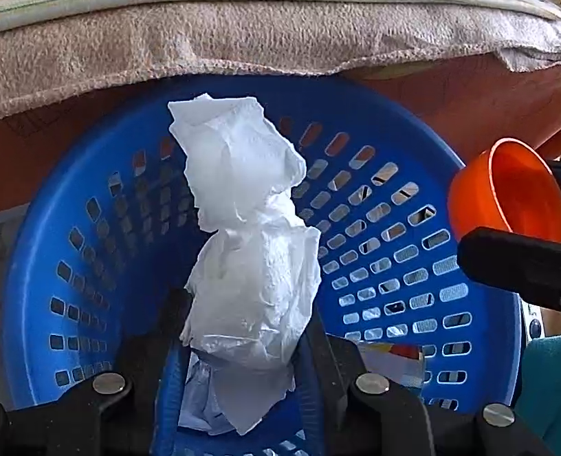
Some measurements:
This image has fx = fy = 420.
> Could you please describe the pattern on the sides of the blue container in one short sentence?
Its sides are covered with rows of small rounded, slot-like holes.
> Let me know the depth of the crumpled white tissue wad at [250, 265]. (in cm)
9.7
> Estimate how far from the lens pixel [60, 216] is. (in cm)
16.7
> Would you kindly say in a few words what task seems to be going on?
Putting crumpled white paper into a bin
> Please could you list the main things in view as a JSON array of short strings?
["blue perforated basket", "crumpled white tissue or paper", "black gripper parts", "orange cup-like object", "beige cloth"]
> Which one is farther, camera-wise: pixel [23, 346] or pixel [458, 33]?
pixel [458, 33]
